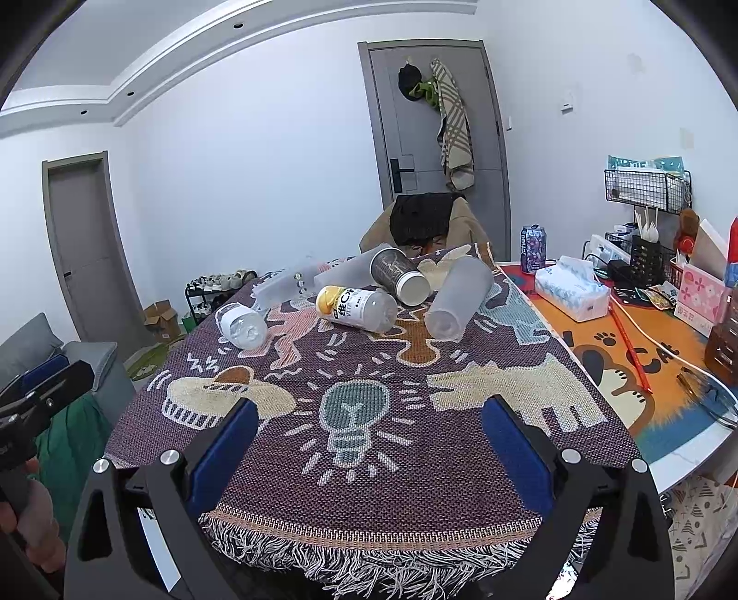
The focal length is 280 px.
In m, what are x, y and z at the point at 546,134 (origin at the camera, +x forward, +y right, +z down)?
(0.996, 0.898, -0.917)

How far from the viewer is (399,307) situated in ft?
1.739

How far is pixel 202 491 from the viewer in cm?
6.2

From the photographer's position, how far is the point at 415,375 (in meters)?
0.342

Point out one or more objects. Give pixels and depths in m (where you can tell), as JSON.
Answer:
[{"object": "frosted cup", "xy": [455, 297], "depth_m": 0.405}, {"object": "white-label bottle", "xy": [241, 324], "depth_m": 0.436}, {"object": "orange mat", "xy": [615, 352]}, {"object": "tissue box", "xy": [571, 293], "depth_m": 0.391}, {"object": "yellow-label bottle", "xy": [356, 308], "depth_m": 0.434}, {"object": "dark paper cup", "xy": [399, 275], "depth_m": 0.512}]

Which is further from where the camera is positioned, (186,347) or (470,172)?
(470,172)

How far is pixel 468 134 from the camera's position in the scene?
57.72 inches

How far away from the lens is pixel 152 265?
2120 mm

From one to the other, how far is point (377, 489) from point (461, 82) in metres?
2.191

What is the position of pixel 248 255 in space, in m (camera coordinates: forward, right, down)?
(2.048, -0.937, -0.475)

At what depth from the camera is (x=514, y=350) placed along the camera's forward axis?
1.159 feet

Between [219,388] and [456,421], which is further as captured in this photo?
[219,388]

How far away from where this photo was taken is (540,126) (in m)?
1.022

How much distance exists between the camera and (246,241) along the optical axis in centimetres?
200.0

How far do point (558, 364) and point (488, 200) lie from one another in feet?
5.886

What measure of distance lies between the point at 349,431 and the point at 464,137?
1.818 meters

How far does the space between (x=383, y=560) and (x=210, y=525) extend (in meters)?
0.156

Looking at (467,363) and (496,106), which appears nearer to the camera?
(467,363)
